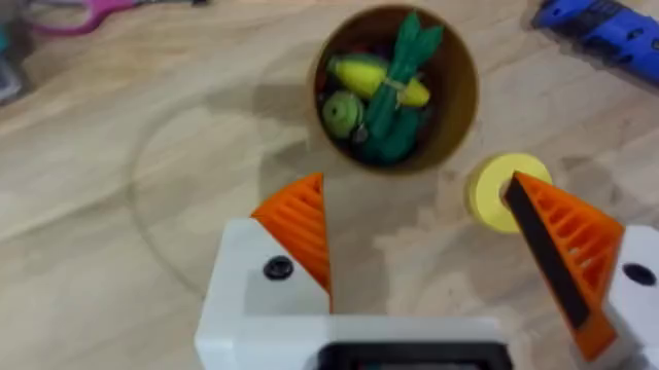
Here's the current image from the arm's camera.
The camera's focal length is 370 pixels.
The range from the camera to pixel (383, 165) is 15 inches.
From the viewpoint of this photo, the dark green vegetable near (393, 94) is 14 inches away.
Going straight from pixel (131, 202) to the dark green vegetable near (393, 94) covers 11 inches.
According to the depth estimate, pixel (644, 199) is 17 inches from the camera.
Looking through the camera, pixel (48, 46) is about 15 inches away.
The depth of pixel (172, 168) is 15 inches.
